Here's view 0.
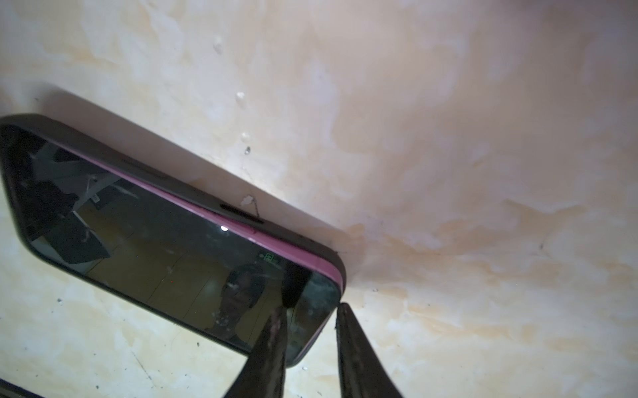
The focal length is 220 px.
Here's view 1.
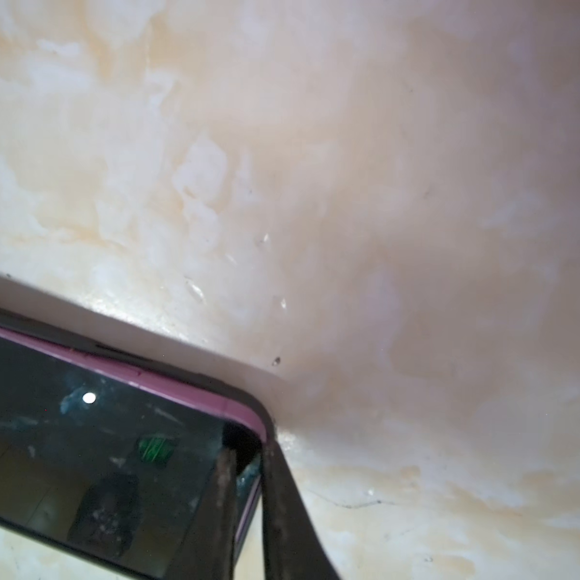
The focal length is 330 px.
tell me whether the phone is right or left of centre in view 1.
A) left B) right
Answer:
A) left
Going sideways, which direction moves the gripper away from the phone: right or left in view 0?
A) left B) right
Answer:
B) right
